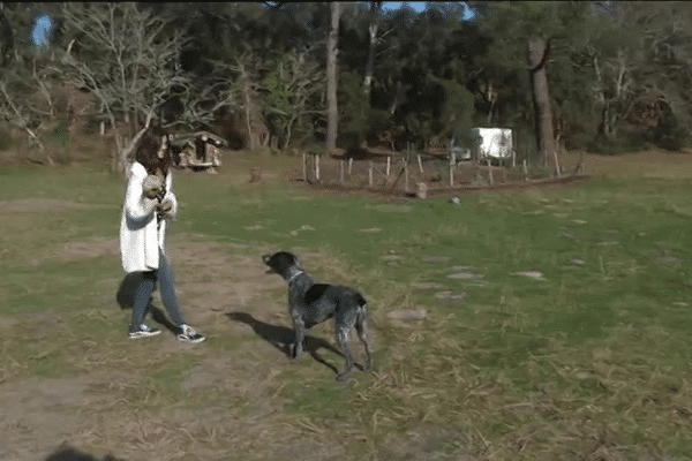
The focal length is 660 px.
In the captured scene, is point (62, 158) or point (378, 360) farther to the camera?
point (62, 158)

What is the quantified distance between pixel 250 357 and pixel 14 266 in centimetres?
520

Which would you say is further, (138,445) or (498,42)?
(498,42)

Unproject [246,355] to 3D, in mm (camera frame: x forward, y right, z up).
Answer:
(5242, -794, -996)

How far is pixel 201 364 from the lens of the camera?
5.03m

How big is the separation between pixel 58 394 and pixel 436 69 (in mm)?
40414

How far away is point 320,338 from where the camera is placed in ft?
18.5

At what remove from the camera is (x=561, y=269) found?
8555 mm

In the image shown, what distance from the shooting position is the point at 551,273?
8.28 m

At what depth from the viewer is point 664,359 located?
511cm

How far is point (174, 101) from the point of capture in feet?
128

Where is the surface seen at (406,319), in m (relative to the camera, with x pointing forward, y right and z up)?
(6.24, 0.57, -0.85)

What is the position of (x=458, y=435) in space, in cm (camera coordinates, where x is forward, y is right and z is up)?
(388, 66, -121)

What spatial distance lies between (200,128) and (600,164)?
22778mm

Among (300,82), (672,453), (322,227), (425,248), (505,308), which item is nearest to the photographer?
(672,453)

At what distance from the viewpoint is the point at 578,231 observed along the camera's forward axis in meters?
11.8

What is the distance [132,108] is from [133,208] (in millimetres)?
34773

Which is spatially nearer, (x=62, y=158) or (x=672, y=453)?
(x=672, y=453)

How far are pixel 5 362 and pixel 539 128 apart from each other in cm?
2356

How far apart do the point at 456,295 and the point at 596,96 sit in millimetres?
36956

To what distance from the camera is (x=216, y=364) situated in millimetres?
5031

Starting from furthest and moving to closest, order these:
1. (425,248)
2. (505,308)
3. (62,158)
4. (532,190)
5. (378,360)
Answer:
1. (62,158)
2. (532,190)
3. (425,248)
4. (505,308)
5. (378,360)

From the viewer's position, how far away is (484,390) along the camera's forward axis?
4.52m
